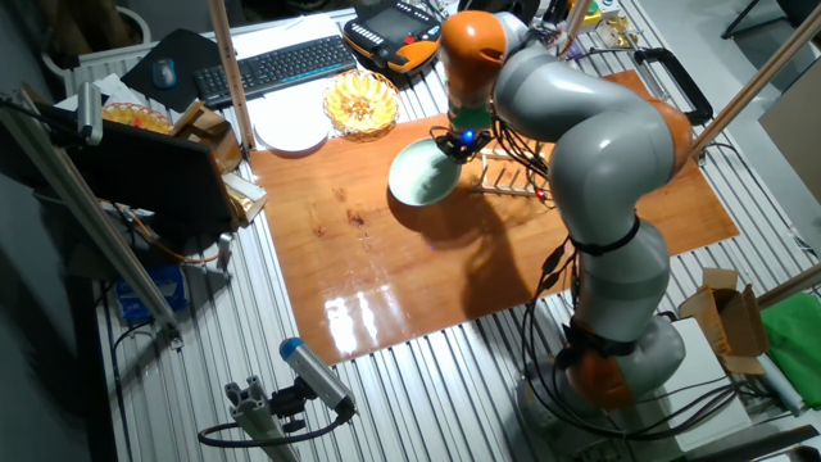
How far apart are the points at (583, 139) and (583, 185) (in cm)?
6.5
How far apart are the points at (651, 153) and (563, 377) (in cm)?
41.6
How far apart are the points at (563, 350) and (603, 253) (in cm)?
21.8
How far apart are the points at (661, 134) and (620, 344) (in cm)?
33.4
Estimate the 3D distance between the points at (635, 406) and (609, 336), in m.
0.142
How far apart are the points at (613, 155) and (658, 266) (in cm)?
20.5
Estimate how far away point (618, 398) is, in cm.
94.7
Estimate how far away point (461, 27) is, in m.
1.041
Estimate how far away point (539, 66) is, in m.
0.925
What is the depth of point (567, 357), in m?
0.979
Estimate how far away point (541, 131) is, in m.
0.934
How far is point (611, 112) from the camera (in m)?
0.836
